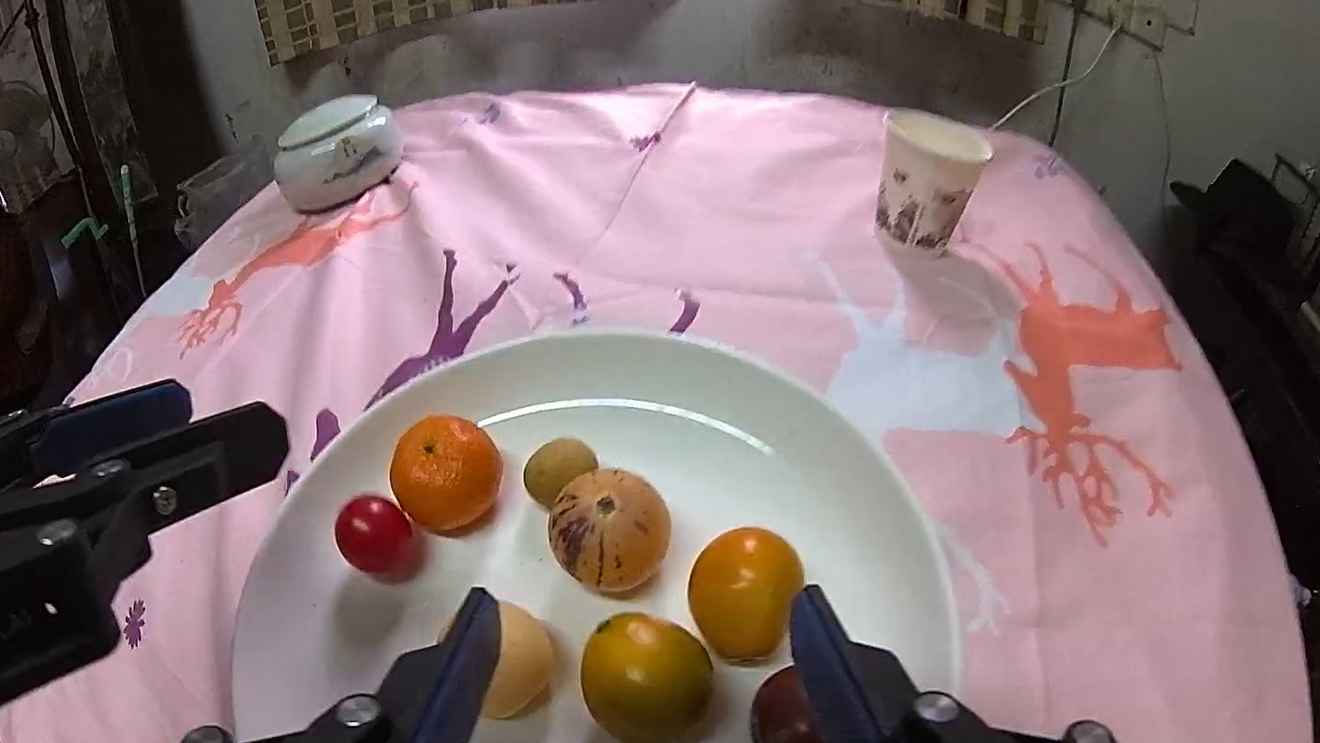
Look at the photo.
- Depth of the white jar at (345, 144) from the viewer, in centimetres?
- 41 centimetres.
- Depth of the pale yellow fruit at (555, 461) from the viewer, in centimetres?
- 21 centimetres.
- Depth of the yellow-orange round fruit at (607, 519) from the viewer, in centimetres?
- 18 centimetres.
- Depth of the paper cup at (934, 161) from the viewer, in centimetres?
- 26 centimetres.
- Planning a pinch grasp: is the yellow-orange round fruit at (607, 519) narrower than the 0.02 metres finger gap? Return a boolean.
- False
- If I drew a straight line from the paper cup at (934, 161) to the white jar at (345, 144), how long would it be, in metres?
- 0.48 metres.
